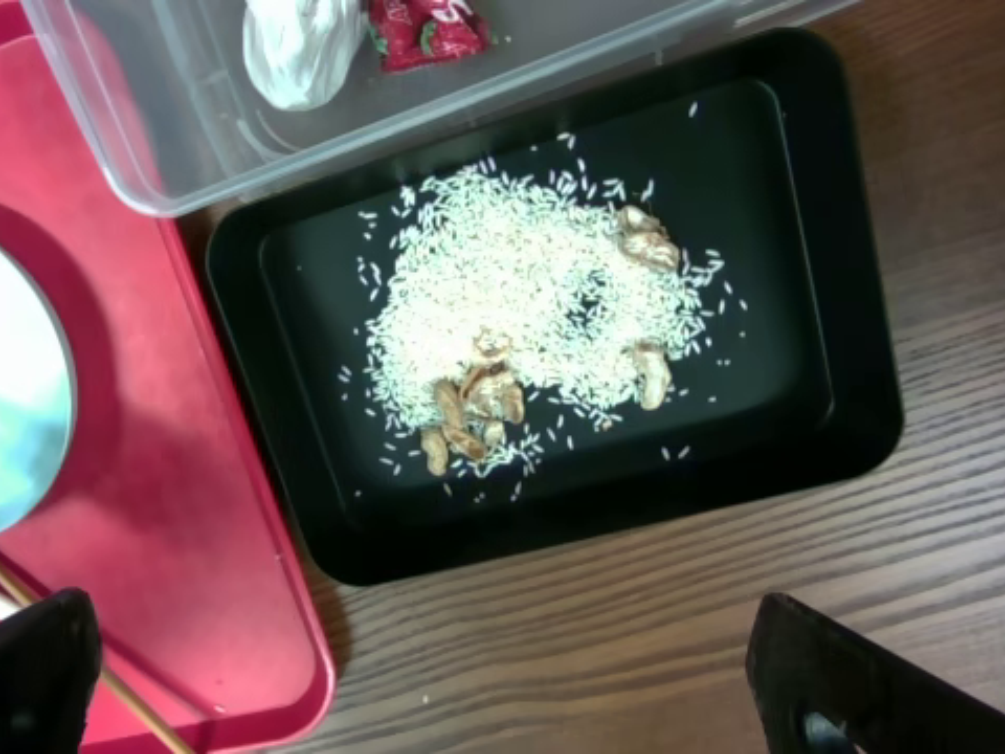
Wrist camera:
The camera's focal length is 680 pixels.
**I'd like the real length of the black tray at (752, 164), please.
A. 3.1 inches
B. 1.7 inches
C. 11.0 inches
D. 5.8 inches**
C

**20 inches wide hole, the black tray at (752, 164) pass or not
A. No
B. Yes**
B

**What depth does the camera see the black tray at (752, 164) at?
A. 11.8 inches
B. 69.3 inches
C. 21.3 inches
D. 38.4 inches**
A

